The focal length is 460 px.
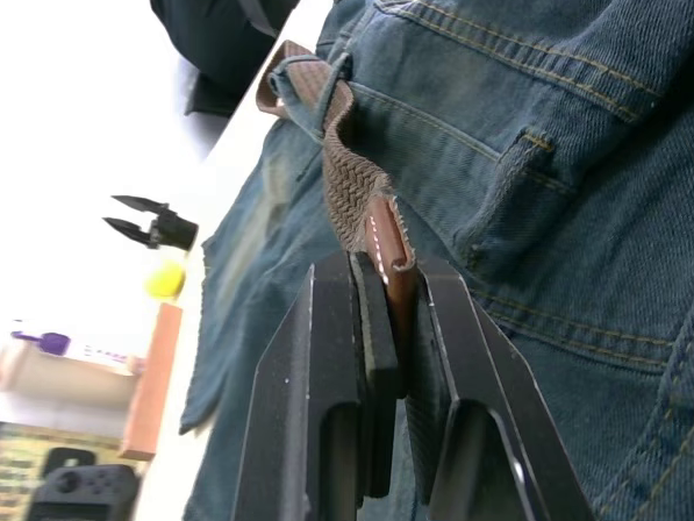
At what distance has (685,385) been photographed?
0.342 feet

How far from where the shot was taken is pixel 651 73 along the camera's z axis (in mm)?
118

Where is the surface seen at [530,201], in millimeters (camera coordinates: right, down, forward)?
(58, -19, 145)

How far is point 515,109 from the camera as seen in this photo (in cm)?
16.3

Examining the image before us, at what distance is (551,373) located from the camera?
0.448ft

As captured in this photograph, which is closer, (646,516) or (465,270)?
(646,516)

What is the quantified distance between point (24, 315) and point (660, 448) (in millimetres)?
702

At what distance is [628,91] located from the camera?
0.402 ft

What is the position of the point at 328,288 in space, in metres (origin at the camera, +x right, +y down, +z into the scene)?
(-0.003, 0.005, 0.072)

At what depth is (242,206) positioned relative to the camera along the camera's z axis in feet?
1.763

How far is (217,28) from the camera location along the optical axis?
855 mm

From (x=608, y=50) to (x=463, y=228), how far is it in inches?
2.81

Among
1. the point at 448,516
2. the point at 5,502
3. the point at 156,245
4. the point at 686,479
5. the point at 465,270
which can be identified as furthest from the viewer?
the point at 156,245

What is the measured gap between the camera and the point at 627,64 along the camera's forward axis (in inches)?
4.81

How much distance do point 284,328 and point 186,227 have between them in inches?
27.75

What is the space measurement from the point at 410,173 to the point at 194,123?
2.813 ft

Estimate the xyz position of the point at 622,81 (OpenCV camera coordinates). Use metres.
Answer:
(0.076, -0.049, 0.123)

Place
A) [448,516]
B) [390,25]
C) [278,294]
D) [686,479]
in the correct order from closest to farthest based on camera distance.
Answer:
[448,516] → [686,479] → [390,25] → [278,294]

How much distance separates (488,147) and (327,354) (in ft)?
0.450

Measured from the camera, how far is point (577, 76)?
135mm

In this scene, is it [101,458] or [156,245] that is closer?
[101,458]

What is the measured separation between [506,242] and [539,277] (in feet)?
0.051
